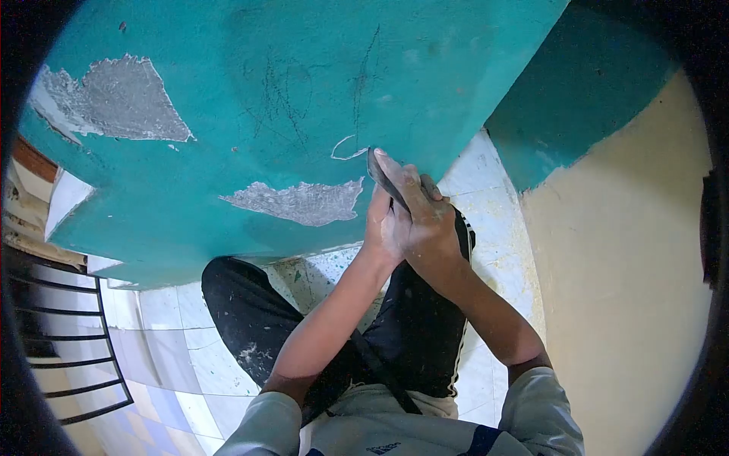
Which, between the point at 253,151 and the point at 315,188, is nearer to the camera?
the point at 253,151

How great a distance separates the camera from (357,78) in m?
0.133

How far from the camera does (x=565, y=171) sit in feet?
1.907

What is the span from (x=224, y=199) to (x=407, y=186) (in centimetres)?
20.3

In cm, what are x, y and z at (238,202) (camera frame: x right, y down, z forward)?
(-15.2, -3.4, 25.8)

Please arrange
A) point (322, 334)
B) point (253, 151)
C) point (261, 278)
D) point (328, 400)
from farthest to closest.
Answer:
point (261, 278) → point (328, 400) → point (322, 334) → point (253, 151)

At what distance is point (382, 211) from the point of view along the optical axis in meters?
0.263

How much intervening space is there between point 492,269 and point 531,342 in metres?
0.597

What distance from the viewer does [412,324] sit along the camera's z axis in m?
0.406

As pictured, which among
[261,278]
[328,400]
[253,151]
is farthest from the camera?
[261,278]

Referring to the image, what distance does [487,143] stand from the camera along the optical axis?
0.941m

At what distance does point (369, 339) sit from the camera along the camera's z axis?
42.4cm

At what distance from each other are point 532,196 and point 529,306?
1.544ft

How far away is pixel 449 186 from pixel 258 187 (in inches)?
32.23

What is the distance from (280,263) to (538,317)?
111.2 cm

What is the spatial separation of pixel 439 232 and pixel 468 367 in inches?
30.80

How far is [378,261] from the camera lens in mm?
296

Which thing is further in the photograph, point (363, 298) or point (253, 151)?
point (363, 298)

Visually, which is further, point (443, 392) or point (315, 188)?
point (443, 392)

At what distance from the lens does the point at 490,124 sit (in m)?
0.927

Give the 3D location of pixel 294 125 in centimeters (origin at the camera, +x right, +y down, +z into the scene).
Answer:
(-5.2, -8.2, 16.4)

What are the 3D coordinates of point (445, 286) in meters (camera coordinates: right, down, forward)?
(0.101, 0.068, 0.264)

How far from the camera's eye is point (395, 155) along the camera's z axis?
0.876 feet
